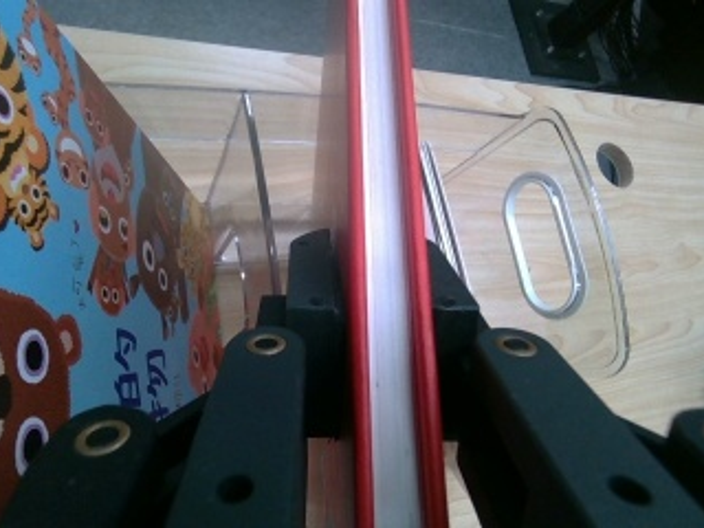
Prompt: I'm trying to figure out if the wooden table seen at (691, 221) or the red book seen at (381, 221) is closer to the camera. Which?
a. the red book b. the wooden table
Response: a. the red book

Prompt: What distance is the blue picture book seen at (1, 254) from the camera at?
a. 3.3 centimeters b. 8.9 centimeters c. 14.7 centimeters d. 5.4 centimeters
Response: b. 8.9 centimeters

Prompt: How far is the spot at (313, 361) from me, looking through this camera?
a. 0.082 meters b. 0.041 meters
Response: a. 0.082 meters

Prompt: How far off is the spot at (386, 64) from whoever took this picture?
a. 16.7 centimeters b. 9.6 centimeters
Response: b. 9.6 centimeters

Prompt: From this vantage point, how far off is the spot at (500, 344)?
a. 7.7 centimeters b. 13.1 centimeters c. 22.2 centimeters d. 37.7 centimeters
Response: a. 7.7 centimeters

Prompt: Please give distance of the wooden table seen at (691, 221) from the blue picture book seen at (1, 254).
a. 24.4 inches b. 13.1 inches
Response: a. 24.4 inches

